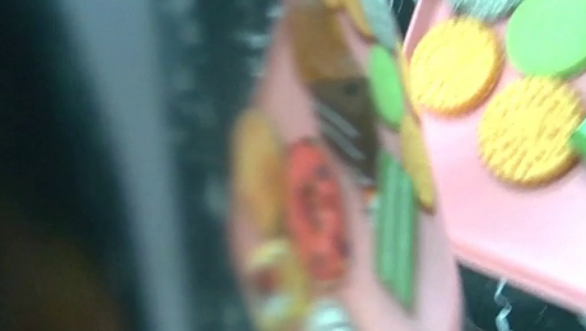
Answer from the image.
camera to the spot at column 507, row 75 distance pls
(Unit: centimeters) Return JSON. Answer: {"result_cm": 26.4}
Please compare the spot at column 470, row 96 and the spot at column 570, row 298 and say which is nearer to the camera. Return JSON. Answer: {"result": "spot at column 570, row 298"}
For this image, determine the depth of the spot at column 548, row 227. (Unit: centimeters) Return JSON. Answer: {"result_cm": 23.7}
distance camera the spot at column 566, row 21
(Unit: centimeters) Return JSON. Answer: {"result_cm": 24.4}
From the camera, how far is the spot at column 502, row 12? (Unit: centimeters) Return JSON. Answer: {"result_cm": 26.5}
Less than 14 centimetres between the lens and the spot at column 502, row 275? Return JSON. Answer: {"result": false}
